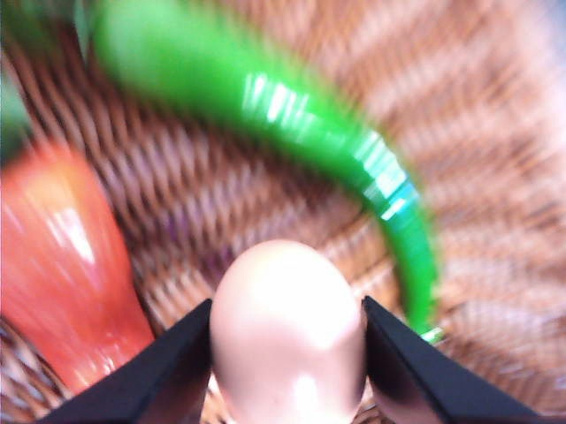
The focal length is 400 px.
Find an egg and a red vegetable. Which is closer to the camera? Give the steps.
Egg: pixel (287, 327), depth ≈ 8.8 cm
Red vegetable: pixel (69, 298), depth ≈ 11.5 cm
Depths: 8.8 < 11.5
Answer: egg
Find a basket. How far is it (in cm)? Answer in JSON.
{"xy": [447, 72], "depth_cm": 13.0}
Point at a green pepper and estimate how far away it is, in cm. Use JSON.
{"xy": [181, 55], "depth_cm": 11.2}
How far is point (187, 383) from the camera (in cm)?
9.6
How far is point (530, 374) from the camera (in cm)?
15.5
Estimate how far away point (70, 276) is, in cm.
11.4
